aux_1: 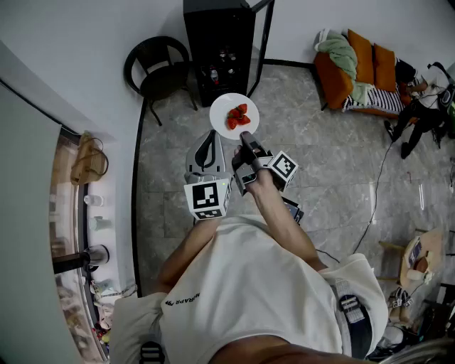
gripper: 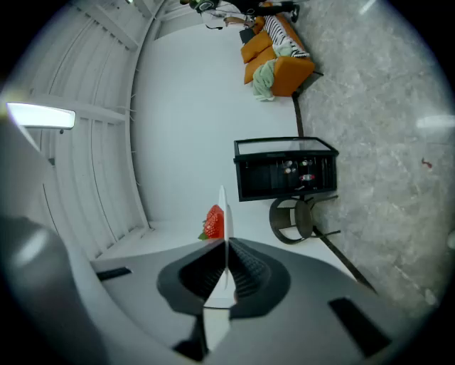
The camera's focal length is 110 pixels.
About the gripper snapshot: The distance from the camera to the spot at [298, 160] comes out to 1.04 m.
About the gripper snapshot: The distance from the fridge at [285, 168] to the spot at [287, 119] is 0.83 m.
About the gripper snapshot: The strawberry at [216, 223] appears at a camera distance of 0.12 m.
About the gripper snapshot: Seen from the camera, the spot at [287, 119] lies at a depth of 1.33 m.
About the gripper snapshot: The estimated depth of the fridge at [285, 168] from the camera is 1.10 m.
